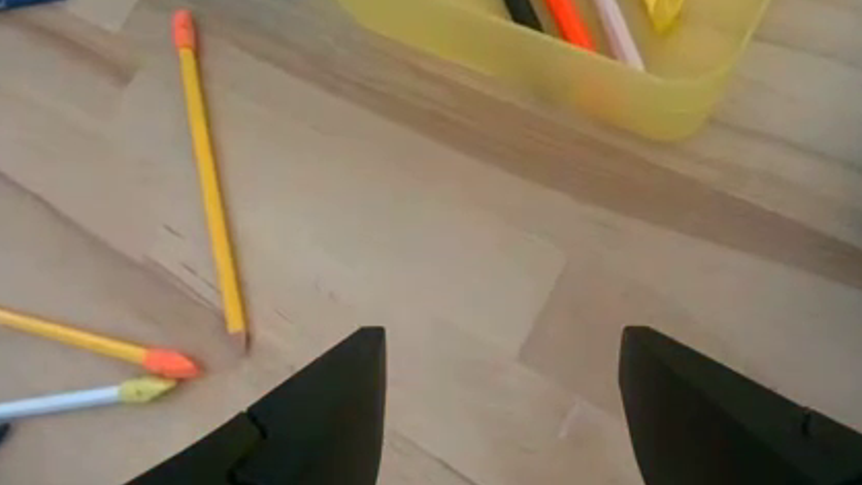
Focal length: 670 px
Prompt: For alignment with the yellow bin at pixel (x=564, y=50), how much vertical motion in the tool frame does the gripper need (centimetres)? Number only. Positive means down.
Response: -3.6

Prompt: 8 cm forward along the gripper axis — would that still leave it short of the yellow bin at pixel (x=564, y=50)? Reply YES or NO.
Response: YES

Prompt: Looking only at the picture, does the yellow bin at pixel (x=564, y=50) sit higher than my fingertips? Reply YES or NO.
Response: YES

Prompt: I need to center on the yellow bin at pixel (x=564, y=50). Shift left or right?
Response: right

